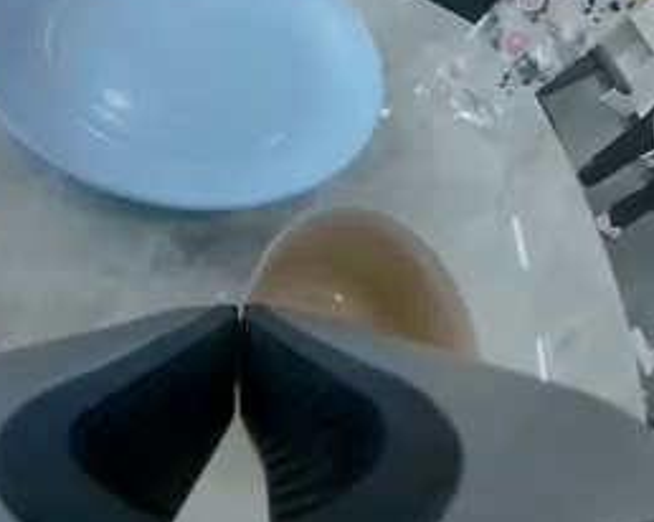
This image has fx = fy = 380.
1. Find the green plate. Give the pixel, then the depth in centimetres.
I can't answer that: there isn't a green plate in the photo.
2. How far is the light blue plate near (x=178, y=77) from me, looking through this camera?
18.9 cm.
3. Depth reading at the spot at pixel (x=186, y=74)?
19.2 cm.
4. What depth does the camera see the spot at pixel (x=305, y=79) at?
22.9 cm.
